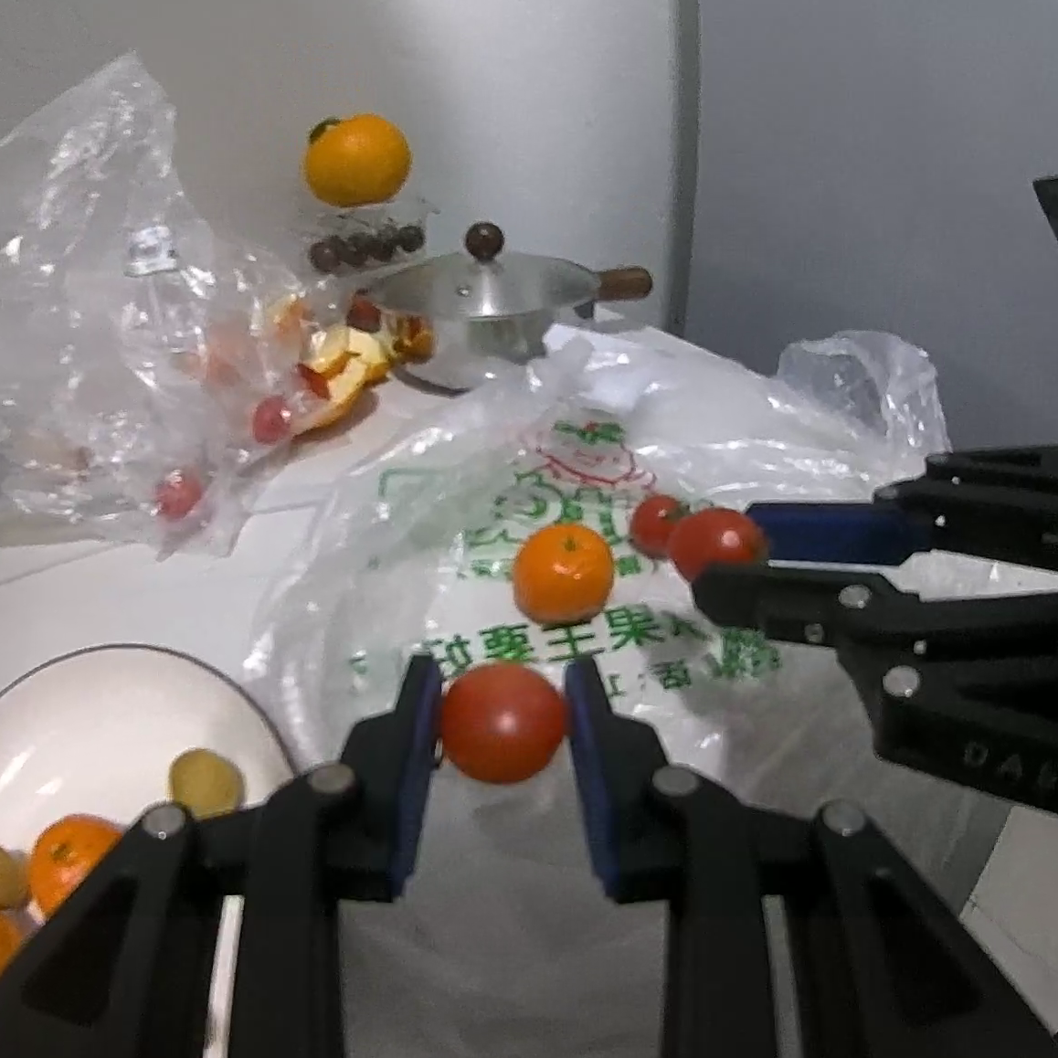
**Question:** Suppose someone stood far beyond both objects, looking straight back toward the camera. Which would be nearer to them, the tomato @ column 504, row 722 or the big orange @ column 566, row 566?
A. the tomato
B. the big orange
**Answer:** B. the big orange

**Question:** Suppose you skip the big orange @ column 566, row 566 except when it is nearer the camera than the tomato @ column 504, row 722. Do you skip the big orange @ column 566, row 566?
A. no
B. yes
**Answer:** B. yes

